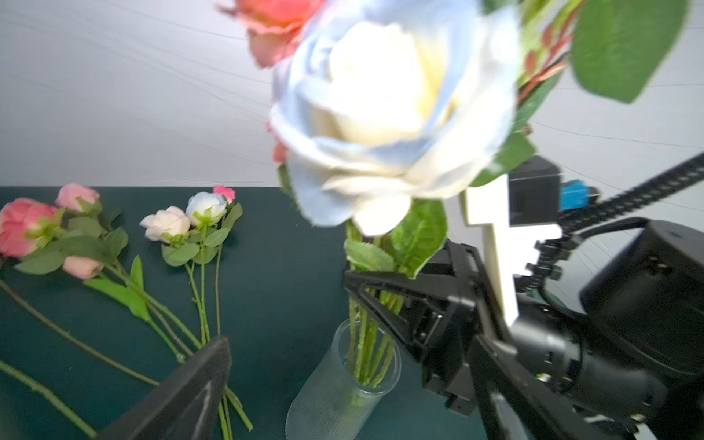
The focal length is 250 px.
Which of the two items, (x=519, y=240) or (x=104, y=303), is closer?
(x=519, y=240)

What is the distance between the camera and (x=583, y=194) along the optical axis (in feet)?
0.435

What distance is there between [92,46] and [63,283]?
0.374m

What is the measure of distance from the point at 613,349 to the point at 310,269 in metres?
0.459

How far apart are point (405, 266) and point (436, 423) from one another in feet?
1.189

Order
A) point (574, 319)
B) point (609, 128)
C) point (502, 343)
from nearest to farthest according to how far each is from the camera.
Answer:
point (502, 343)
point (574, 319)
point (609, 128)

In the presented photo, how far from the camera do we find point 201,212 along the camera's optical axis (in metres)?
0.500

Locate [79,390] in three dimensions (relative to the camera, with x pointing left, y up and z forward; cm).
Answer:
(32.1, -19.8, 29.3)

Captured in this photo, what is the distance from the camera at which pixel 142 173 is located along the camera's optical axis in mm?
568

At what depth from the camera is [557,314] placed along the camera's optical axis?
0.514ft

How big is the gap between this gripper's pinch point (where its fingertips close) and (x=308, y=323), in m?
0.377

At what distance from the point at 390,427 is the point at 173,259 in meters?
0.437

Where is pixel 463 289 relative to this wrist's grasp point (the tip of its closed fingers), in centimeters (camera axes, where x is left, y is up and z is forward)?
(-7.3, 0.5, 6.1)

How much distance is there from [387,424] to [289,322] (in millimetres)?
206

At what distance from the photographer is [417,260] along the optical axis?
0.152 meters

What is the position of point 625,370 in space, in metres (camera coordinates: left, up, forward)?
(-0.155, -0.082, 0.137)

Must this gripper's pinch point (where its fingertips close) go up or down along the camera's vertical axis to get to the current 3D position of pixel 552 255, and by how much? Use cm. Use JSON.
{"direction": "up", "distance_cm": 2.8}

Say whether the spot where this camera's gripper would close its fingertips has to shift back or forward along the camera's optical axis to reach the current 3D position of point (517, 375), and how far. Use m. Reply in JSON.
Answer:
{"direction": "back", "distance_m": 0.022}

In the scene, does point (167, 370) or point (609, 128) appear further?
point (609, 128)

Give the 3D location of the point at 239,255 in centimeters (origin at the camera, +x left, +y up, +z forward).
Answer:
(22.4, -8.1, 50.6)

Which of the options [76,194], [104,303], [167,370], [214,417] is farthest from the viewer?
[76,194]

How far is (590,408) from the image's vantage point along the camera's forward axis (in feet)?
0.450

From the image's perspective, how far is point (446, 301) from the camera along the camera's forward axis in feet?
0.501

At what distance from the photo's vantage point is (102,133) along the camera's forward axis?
0.497m

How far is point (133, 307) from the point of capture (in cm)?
37.0

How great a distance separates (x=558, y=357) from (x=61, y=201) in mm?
705
